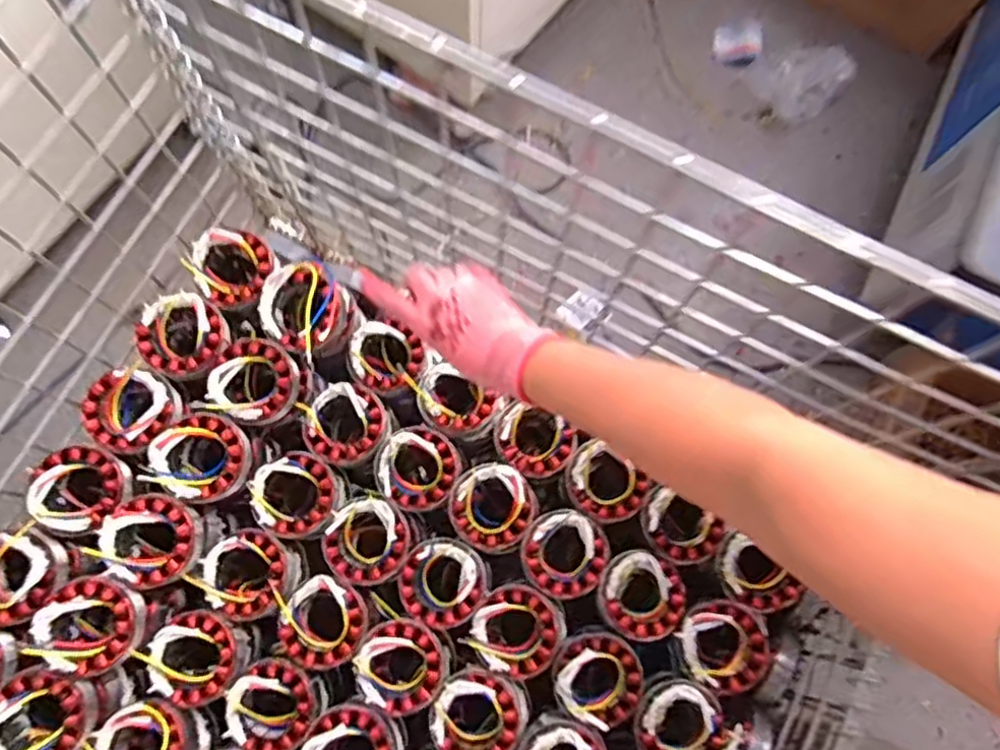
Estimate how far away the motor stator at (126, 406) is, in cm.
71.2
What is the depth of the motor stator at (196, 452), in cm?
69.4
